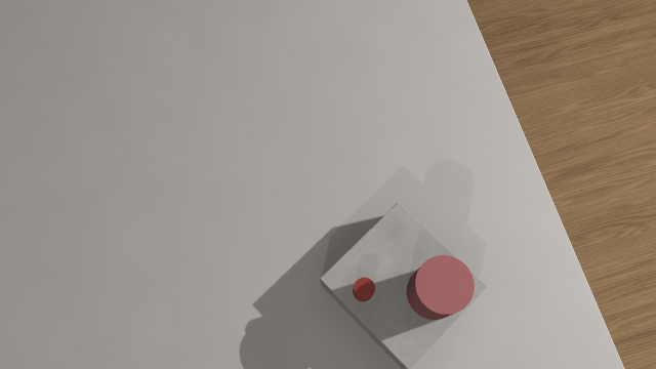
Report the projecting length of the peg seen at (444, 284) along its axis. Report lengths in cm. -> 6.0
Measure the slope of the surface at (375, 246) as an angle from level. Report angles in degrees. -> 0
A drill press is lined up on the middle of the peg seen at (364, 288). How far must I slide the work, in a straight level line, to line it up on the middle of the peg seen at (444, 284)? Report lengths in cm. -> 6.6
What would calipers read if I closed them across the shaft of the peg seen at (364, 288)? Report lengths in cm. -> 2.0
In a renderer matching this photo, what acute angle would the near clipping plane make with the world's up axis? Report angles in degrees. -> 73
